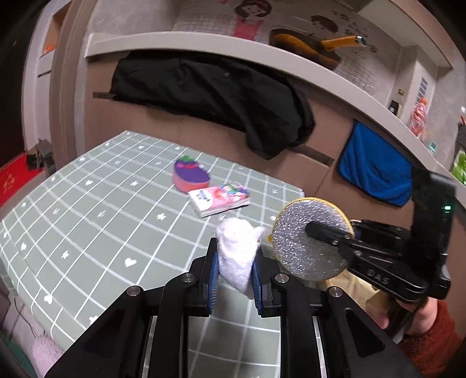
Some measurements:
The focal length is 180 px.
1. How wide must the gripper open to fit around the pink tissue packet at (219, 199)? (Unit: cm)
approx. 5 centimetres
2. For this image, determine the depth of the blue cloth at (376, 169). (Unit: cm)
approx. 40 centimetres
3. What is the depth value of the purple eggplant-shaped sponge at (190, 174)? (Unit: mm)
approx. 342 millimetres
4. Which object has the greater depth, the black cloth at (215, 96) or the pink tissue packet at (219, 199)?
the black cloth
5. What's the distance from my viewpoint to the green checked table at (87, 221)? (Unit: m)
approx. 0.21 metres
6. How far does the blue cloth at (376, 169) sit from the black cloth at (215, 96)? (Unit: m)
approx. 0.49 metres
